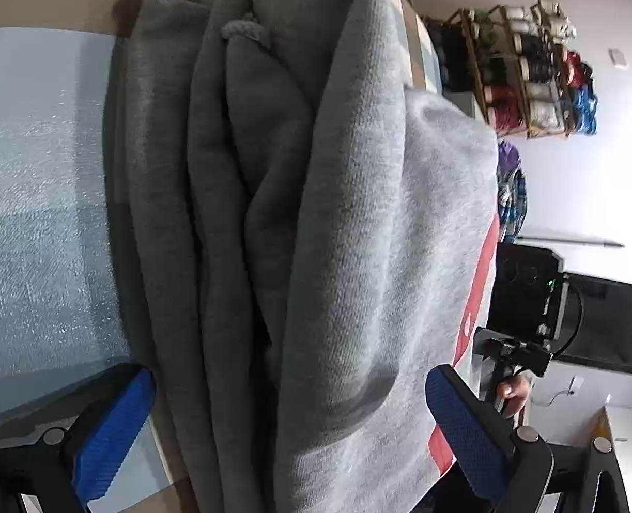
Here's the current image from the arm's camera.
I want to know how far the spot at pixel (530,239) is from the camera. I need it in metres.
About 1.253 m.
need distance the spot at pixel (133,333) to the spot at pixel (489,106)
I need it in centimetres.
About 143.2 cm apart.
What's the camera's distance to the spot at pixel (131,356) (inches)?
Close to 3.8 in.
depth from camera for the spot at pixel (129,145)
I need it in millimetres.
Maybe 89 mm.
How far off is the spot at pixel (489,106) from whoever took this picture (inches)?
42.6 in from the camera.
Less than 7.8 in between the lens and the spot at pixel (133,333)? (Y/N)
Y
